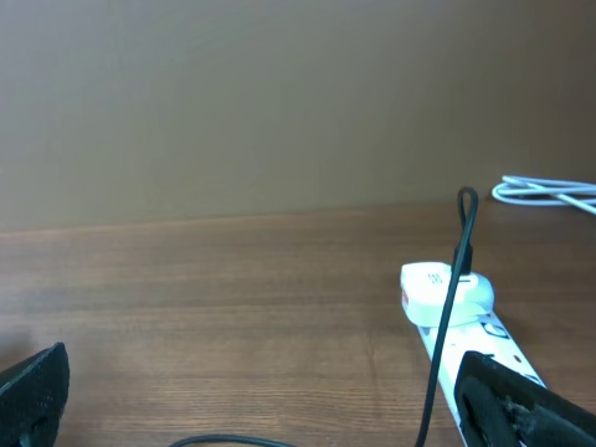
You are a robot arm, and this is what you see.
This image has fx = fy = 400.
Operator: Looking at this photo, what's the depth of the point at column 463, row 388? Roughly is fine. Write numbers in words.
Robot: Four inches
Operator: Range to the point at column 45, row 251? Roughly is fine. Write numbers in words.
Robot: Twenty-two inches
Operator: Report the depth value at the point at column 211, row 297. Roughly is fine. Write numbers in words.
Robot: Seventeen inches
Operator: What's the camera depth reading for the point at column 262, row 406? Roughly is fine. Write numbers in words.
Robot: Twelve inches
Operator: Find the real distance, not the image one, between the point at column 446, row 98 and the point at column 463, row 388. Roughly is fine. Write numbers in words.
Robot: Twenty-one inches
